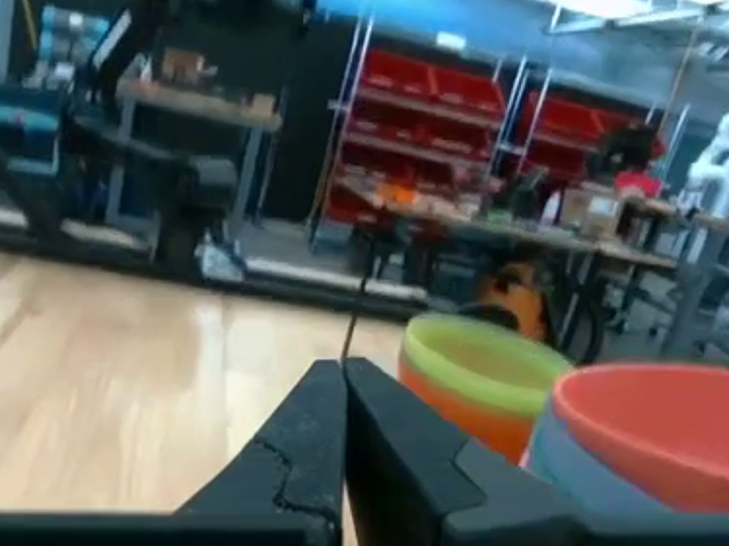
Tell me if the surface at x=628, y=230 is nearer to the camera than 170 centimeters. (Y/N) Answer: N
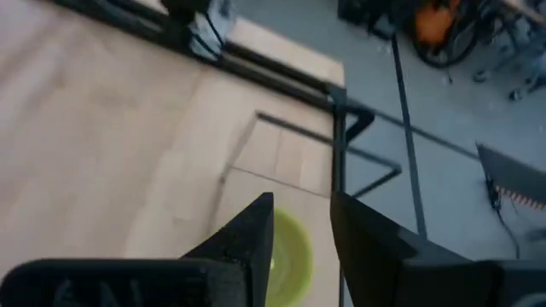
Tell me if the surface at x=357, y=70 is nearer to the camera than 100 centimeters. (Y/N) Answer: N
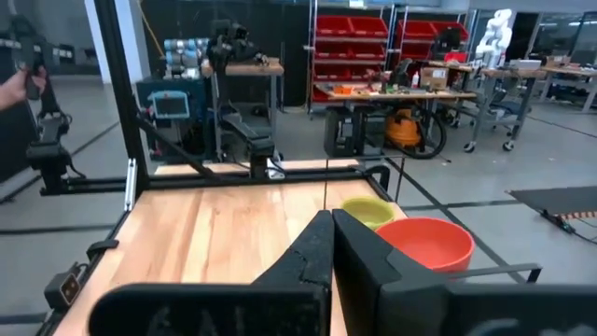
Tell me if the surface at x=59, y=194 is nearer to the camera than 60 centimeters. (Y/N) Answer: N
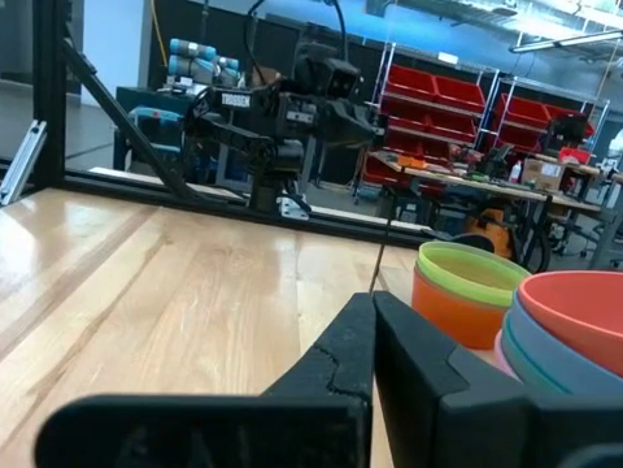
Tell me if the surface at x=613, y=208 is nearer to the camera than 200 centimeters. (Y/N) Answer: N
